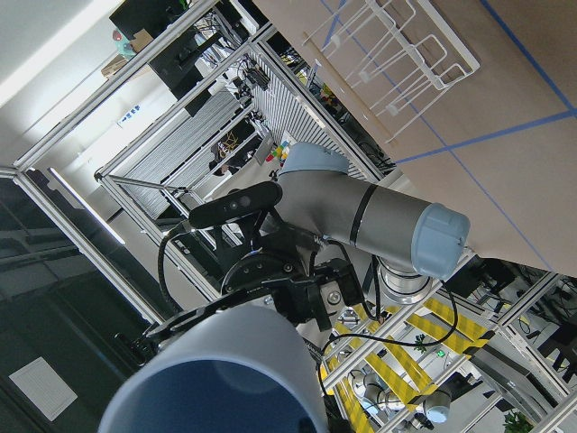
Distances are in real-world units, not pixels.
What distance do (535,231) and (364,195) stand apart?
2.042ft

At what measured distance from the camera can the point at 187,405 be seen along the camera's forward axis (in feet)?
0.62

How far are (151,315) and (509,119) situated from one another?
1128mm

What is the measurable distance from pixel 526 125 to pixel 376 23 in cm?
35.2

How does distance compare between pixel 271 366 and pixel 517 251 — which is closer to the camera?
pixel 271 366

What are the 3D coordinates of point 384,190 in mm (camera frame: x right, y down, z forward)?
(107, -27, 465)

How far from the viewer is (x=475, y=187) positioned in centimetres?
97.8

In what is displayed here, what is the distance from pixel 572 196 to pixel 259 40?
153.1 centimetres

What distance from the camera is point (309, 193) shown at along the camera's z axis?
477 mm

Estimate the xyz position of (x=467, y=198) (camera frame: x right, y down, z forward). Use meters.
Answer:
(0.453, -0.043, 1.053)

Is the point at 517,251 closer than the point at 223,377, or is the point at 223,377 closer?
the point at 223,377

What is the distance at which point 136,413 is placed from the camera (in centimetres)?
15.4

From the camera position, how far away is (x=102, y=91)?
4.199ft

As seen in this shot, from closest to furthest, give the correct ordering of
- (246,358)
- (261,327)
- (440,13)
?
(246,358) → (261,327) → (440,13)

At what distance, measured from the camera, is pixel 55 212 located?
4.324 ft

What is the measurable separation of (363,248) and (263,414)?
295mm

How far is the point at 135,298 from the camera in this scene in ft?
4.33

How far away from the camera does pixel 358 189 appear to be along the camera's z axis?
46.8cm

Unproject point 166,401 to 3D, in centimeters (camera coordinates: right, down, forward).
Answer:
(-5.1, 7.8, 17.4)

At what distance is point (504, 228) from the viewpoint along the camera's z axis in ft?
3.30

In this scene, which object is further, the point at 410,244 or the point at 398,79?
the point at 398,79

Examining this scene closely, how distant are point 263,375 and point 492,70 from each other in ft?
2.03

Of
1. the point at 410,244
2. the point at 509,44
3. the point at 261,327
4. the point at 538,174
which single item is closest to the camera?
the point at 261,327
